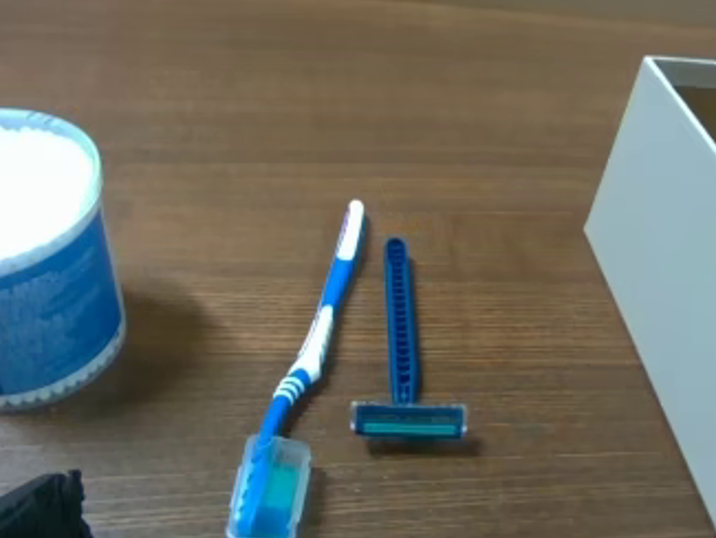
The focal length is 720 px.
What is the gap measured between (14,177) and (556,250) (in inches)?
9.79

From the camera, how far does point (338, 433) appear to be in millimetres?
280

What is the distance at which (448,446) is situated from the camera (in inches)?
10.95

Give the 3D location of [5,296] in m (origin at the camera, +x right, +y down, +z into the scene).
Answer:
(-0.112, 0.009, 0.242)

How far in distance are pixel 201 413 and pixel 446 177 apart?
19.9 cm

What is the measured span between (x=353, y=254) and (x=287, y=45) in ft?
0.775

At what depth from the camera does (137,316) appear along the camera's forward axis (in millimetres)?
320

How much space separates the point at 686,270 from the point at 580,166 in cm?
16.5

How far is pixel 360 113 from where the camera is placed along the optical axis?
0.454 metres

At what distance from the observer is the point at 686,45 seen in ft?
1.874

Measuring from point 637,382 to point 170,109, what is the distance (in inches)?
12.17

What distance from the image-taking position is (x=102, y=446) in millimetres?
273

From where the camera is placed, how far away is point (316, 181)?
15.66 inches

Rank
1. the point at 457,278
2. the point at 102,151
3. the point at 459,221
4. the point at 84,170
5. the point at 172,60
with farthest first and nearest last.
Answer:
the point at 172,60, the point at 102,151, the point at 459,221, the point at 457,278, the point at 84,170

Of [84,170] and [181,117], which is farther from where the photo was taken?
[181,117]

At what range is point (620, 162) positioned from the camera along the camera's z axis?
33.5 centimetres

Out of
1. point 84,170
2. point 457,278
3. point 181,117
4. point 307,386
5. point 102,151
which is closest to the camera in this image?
point 84,170

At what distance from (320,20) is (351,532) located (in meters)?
0.411

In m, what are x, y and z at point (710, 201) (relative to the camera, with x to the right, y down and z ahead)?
(0.133, -0.025, 0.257)

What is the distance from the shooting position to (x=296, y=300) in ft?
1.087

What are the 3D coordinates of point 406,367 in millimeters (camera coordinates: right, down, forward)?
(21, 41, 297)

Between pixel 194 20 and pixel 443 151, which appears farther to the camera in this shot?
pixel 194 20

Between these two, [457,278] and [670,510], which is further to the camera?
[457,278]
